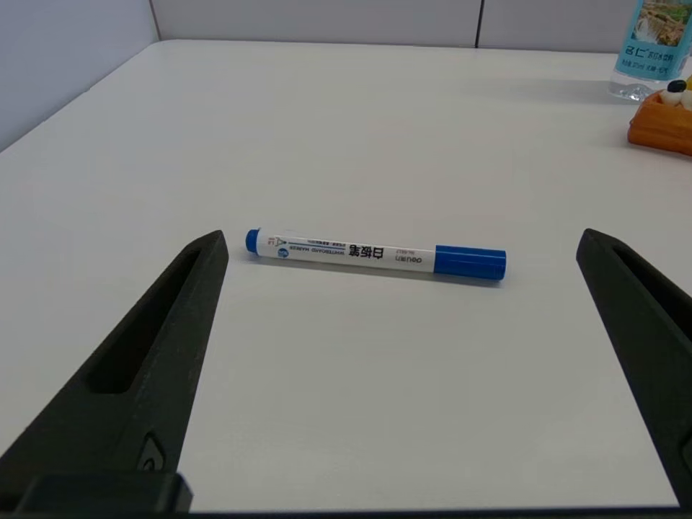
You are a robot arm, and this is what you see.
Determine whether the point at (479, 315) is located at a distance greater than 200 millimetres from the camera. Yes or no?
Yes

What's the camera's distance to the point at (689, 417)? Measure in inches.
Roughly 2.9 inches

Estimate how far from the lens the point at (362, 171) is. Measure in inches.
Roughly 13.8 inches

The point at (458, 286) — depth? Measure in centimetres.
Roughly 25.3 centimetres

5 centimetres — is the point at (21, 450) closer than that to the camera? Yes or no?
No

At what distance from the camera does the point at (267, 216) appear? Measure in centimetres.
Roughly 31.0 centimetres

